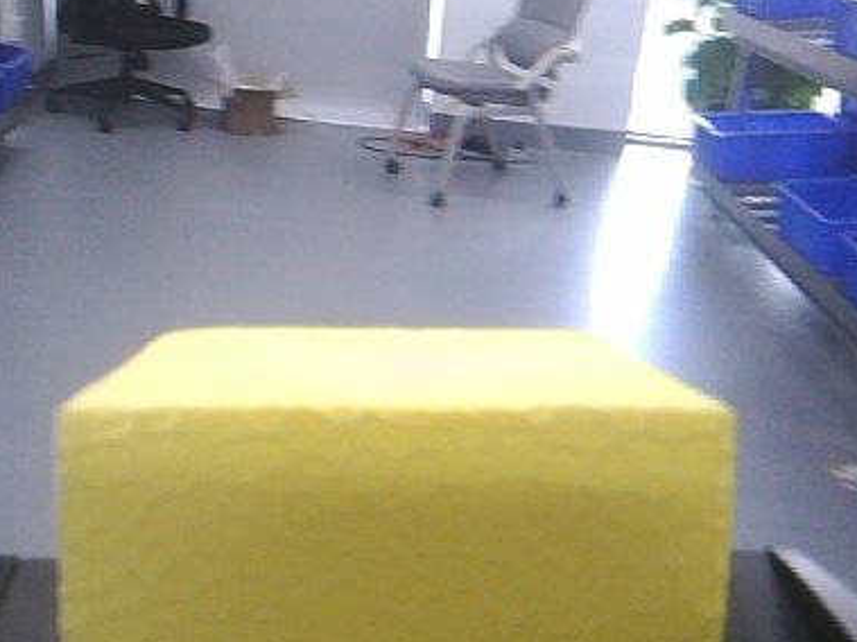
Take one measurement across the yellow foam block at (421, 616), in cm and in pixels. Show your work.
Physical span ≈ 5.1 cm
Opposite edges: (62, 616), (724, 616)
Span in the image = 724 - 62 = 662 px
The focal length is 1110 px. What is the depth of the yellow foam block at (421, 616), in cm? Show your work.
Distance from the camera = focal length · physical span / span in the image = 1110 · 5.1 / 662 = 8.6 cm
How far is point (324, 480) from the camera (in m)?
0.080
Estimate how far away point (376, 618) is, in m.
0.083
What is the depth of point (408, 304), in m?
3.118
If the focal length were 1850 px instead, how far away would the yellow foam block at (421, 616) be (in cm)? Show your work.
Distance from the camera = focal length · physical span / span in the image = 1850 · 5.1 / 662 = 14.3 cm
